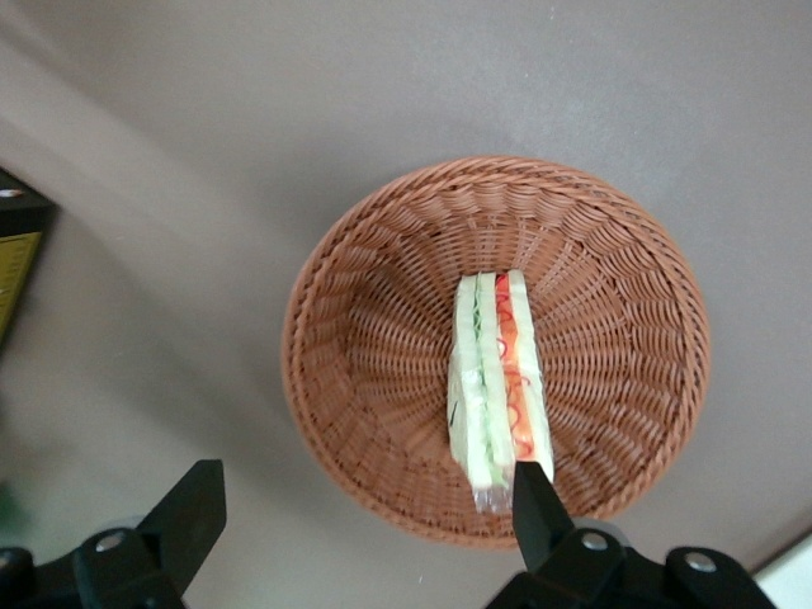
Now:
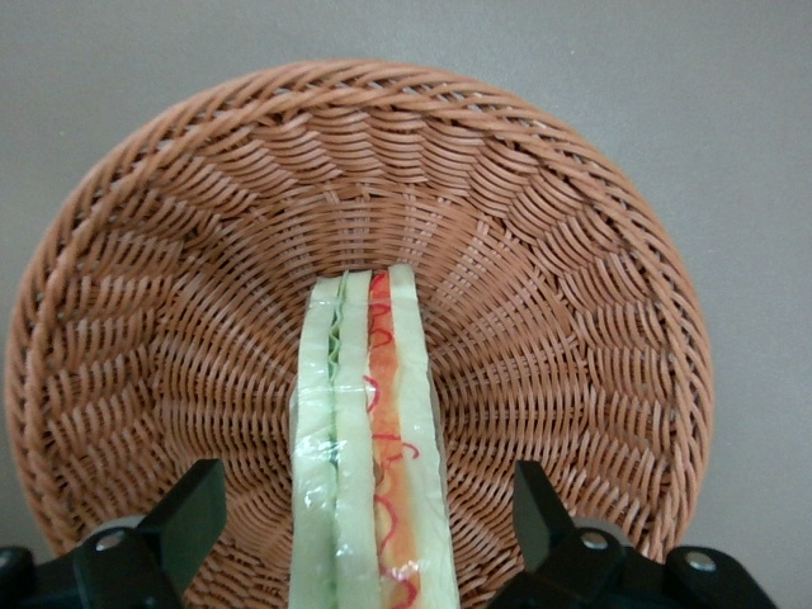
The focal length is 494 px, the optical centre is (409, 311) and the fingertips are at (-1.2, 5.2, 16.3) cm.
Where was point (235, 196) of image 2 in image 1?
[414, 224]
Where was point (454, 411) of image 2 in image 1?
[542, 362]
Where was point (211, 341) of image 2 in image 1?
[389, 312]
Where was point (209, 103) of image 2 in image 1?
[418, 179]
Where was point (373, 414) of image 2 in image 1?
[503, 360]
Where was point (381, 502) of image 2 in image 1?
[510, 406]
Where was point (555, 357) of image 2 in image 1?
[610, 331]
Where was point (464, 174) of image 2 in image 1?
[560, 216]
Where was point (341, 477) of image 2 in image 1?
[489, 392]
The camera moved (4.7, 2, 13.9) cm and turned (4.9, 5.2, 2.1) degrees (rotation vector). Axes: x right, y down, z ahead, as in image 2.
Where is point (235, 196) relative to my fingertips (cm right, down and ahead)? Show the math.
In image 1: (414, 224)
Lens distortion: small
With the camera's turn undone = (414, 224) rotated by (-4.9, -5.2, -2.1) degrees = (367, 268)
Disparity in x = 367 − 235 = 132 px
Pixels from centre = 367 − 409 = -42 px
Depth = (focal length × move right − pixels from centre × move ahead) ÷ disparity = (494 × 4.7 − (-42) × 13.9) ÷ 132 = (2321.8 − (-583.8)) ÷ 132 = 2905.6 ÷ 132 = 22.0 cm
Right of the camera = (x − centre x) × depth ÷ focal length = (235 − 409) × 22.0 ÷ 494 = -7.7 cm
Down from the camera = (y − centre y) × depth ÷ focal length = (196 − 311) × 22.0 ÷ 494 = -5.1 cm
Offset = (right, down, depth) − fingertips = (-7.7, -5.1, 22.0) − (-1.2, 5.2, 16.3) = (-6.5, -10.3, 5.7) cm
Between the fingers? no
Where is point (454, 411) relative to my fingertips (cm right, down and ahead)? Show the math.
In image 1: (542, 362)
Lens distortion: small
With the camera's turn undone = (542, 362) rotated by (-4.9, -5.2, -2.1) degrees = (499, 400)
Disparity in x = 499 − 454 = 45 px
Pixels from centre = 499 − 409 = 90 px
Depth = (focal length × move right − pixels from centre × move ahead) ÷ disparity = (494 × 4.7 − 90 × 13.9) ÷ 45 = (2321.8 − 1251) ÷ 45 = 1070.8 ÷ 45 = 23.8 cm
Right of the camera = (x − centre x) × depth ÷ focal length = (454 − 409) × 23.8 ÷ 494 = 2.2 cm
Down from the camera = (y − centre y) × depth ÷ focal length = (411 − 311) × 23.8 ÷ 494 = 4.8 cm
Offset = (right, down, depth) − fingertips = (2.2, 4.8, 23.8) − (-1.2, 5.2, 16.3) = (3.4, -0.4, 7.5) cm
Between the fingers? no
